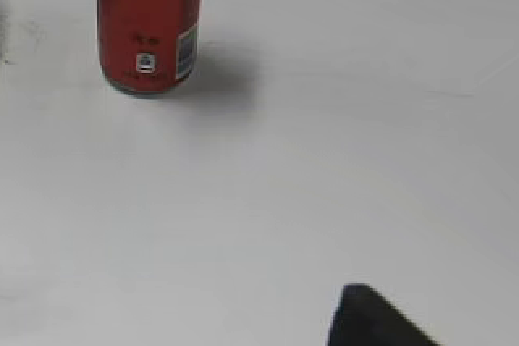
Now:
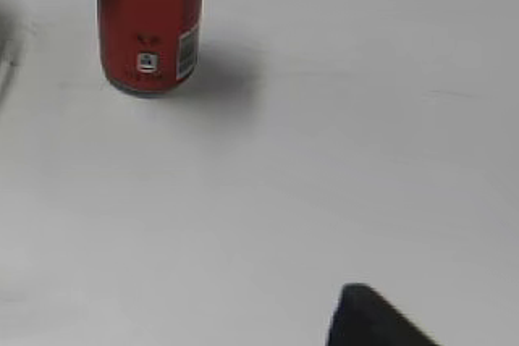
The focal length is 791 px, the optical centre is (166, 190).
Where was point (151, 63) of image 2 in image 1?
[149, 64]
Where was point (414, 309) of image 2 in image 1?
[413, 308]
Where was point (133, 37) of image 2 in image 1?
[131, 38]
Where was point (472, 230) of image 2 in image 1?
[470, 229]
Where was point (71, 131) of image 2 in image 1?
[71, 131]
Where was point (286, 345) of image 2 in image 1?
[285, 343]
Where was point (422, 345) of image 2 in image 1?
on the gripper
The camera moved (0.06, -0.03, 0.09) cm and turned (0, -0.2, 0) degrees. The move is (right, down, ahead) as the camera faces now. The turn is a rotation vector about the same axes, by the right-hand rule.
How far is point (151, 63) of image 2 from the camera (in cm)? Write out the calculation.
Same point in image 1: (149, 64)
Lens distortion: small
Corrected for the turn = (149, 64) rotated by (0, 0.2, 0) degrees = (152, 64)
Parallax in x = 152 - 151 = 1 px, too small to triangulate
Estimated depth ≈ 41.2 cm
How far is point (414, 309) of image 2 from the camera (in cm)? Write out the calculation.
Same point in image 1: (413, 308)
Lens distortion: small
Corrected for the turn = (413, 308) rotated by (0, 0.2, 0) degrees = (416, 308)
Parallax in x = 416 - 414 = 2 px, too small to triangulate
Estimated depth ≈ 35.7 cm
